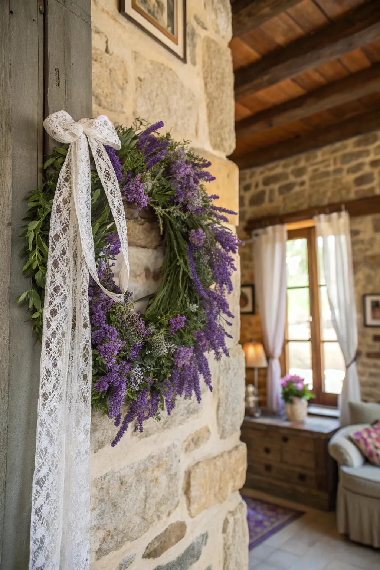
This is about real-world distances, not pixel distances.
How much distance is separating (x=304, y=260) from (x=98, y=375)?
4.03 metres

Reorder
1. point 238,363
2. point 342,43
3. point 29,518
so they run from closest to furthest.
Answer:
1. point 29,518
2. point 238,363
3. point 342,43

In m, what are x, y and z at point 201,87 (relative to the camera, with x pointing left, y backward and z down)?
(-0.04, -1.39, -0.66)

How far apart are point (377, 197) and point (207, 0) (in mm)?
2988

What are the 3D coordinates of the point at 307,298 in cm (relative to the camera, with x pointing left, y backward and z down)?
(-128, -454, 15)

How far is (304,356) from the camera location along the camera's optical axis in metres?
4.55

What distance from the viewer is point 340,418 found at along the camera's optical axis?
386 centimetres

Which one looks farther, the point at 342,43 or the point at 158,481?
the point at 342,43

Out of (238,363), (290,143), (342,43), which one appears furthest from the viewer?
(290,143)

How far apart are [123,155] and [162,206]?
177 millimetres

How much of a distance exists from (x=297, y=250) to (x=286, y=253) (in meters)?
0.16

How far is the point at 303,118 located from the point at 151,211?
3507 mm

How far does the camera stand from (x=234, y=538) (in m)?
1.39

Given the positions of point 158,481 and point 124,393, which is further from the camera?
point 158,481

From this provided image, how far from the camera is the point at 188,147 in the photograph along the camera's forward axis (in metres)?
1.32

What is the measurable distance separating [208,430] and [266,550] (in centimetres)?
219

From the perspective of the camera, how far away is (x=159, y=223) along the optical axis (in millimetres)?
1092

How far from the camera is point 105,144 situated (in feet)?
2.96

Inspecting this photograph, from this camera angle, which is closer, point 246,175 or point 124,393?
point 124,393

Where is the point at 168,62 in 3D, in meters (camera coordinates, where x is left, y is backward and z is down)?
(0.07, -1.26, -0.67)

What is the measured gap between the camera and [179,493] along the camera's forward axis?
3.88 feet

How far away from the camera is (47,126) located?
0.85m

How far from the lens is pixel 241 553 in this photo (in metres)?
1.42
